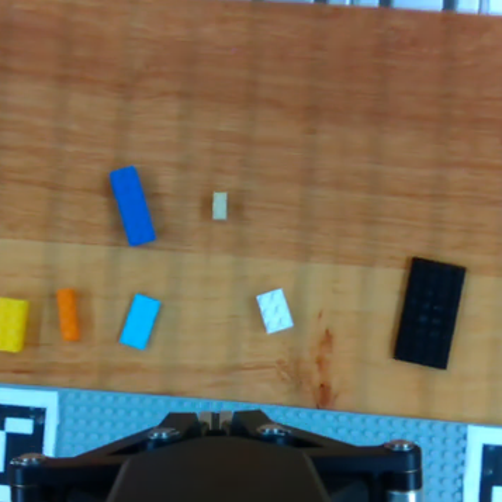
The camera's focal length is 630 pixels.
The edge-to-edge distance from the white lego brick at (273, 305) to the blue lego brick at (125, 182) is 7.4 centimetres.
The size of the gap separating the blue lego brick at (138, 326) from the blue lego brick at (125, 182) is 3.0 centimetres.
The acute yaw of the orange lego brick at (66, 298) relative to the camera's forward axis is 9°.
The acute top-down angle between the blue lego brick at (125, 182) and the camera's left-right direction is 74°.
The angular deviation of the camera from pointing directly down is 2°.
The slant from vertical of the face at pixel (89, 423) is 89°.
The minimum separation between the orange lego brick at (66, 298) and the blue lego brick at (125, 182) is 4.7 centimetres.
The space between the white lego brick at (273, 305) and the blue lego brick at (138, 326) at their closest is 6.1 centimetres.
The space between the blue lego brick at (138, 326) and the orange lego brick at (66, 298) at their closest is 2.6 centimetres.
